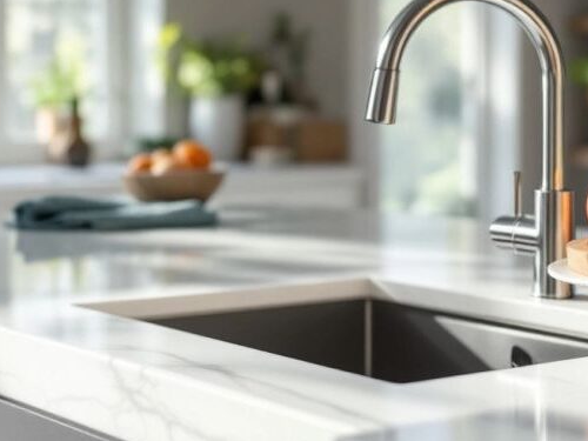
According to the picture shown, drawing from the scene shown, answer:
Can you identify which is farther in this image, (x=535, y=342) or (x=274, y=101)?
(x=274, y=101)

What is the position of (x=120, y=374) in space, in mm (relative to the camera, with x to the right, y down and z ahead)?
(-138, 122, 1098)

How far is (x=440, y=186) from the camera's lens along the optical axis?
18.3ft

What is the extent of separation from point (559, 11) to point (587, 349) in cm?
429

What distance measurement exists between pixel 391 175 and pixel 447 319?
157 inches

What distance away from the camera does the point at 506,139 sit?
17.8 ft

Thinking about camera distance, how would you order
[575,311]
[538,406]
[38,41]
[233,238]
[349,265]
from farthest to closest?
[38,41]
[233,238]
[349,265]
[575,311]
[538,406]

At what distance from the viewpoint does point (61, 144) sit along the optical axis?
4635mm

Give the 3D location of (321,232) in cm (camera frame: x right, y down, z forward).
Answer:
(4, 2, 222)

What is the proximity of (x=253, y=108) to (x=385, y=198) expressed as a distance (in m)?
0.67

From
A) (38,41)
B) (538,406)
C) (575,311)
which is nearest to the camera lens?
(538,406)

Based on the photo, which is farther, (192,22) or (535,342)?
(192,22)

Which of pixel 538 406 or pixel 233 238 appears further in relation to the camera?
pixel 233 238

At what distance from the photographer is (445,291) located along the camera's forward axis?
151 centimetres

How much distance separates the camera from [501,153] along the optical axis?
5.47 meters

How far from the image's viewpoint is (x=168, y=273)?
170 cm

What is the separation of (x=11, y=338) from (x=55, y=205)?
1072 millimetres

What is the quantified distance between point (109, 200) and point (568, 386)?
1.54 metres

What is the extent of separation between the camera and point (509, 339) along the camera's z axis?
142cm

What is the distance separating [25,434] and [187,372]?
248mm

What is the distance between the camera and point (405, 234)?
217 cm

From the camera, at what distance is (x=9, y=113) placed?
4.76 metres

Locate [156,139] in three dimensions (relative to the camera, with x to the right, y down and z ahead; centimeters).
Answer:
(-41, -25, 419)
